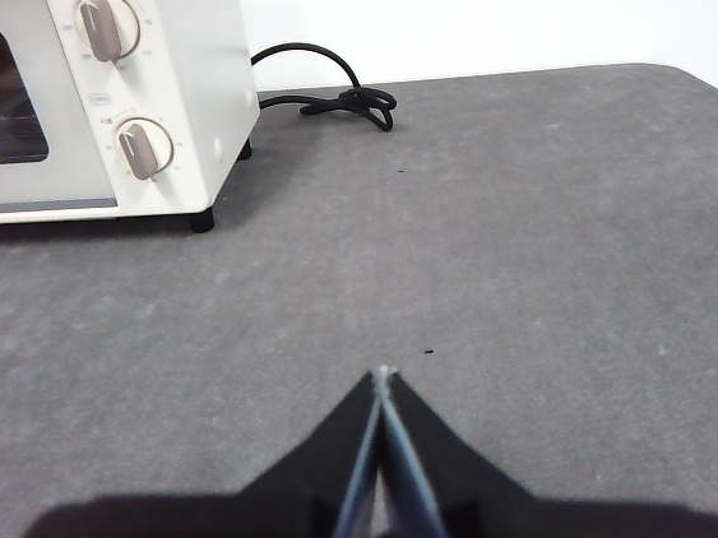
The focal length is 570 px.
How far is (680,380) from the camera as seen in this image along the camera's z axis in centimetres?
28.2

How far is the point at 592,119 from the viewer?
1.935 feet

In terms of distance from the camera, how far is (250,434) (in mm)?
277

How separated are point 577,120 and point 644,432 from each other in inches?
16.32

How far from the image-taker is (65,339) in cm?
34.7

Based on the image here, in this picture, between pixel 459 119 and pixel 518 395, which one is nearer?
pixel 518 395

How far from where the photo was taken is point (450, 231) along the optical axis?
0.420m

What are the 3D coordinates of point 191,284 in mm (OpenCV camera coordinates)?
(-110, 11, 387)

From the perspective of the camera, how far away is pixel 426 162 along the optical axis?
0.529 meters

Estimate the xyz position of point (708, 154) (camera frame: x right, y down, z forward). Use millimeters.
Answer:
(308, -101, 496)

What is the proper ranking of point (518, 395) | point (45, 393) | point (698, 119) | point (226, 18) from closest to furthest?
point (518, 395) → point (45, 393) → point (226, 18) → point (698, 119)

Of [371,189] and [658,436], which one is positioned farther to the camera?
[371,189]

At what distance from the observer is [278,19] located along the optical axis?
2.341ft

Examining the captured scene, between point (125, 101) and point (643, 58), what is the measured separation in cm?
65.4

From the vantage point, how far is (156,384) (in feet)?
1.017

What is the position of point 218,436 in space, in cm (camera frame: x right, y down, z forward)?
(-6.6, 8.0, 27.7)

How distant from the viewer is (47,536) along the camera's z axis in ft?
0.176

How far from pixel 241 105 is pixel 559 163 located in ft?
0.926

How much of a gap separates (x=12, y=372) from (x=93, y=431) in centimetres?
7.7

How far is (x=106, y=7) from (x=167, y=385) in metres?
0.218

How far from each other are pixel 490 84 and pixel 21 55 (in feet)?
1.707

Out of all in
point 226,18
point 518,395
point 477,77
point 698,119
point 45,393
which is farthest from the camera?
point 477,77

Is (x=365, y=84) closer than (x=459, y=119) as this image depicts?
No
